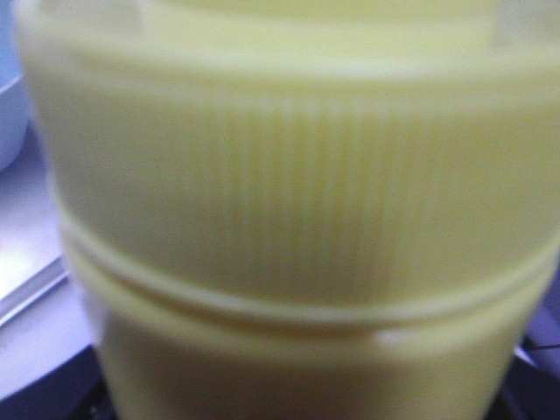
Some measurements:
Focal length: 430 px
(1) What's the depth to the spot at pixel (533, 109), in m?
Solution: Somewhere near 0.166 meters.
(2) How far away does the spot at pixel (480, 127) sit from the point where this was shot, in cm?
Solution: Roughly 16.7 centimeters.
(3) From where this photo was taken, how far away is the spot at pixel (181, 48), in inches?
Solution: The spot at pixel (181, 48) sits about 8.1 inches away.
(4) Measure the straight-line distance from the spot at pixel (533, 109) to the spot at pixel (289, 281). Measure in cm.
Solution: Straight line: 13.5 centimeters.
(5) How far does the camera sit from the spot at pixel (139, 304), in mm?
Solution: It's roughly 84 millimeters from the lens.
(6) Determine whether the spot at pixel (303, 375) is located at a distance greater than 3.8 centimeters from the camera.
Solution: yes
